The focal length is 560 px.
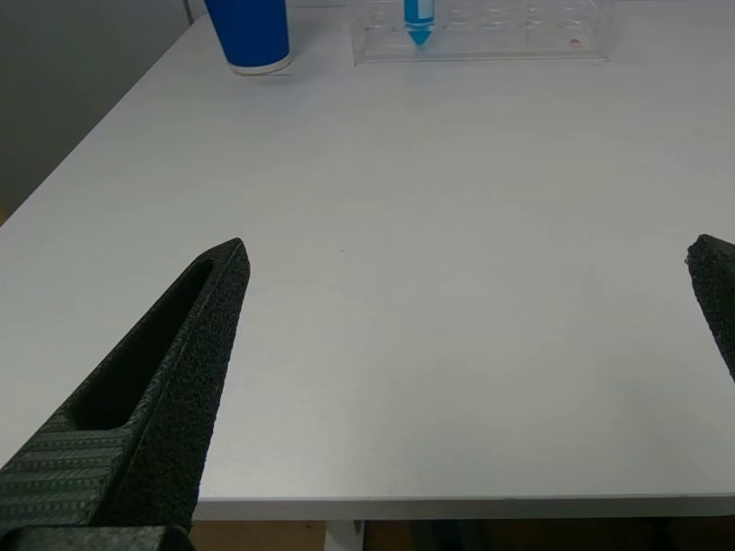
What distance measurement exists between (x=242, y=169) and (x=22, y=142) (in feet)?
2.35

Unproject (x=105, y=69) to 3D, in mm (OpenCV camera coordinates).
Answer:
(-363, -289, 822)

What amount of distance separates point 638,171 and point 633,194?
0.097 ft

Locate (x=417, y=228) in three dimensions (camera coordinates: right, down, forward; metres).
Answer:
(0.031, -0.028, 0.335)

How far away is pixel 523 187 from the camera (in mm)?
356

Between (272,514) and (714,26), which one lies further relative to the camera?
(714,26)

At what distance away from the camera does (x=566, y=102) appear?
0.44 meters

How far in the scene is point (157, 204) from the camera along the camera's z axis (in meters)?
0.38

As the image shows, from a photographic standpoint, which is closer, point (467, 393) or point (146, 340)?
point (146, 340)

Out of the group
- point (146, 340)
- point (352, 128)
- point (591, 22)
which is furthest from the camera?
point (591, 22)

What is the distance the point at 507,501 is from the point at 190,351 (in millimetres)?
159

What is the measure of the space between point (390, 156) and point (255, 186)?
96 millimetres

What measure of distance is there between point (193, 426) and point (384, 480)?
143mm

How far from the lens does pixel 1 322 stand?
0.31 m

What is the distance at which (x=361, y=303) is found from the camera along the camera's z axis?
0.964 feet

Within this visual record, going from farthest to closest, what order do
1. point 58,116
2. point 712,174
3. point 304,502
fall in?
1. point 58,116
2. point 712,174
3. point 304,502

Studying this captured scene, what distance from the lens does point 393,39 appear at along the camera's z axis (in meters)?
0.54

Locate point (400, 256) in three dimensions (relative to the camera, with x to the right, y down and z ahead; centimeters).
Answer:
(1.9, -1.1, 31.7)

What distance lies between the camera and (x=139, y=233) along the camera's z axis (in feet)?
1.18

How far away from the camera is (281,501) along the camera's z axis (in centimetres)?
22.2

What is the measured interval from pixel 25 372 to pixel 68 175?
18.2 cm

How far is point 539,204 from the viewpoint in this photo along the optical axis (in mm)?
340

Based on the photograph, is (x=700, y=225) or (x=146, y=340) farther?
(x=700, y=225)
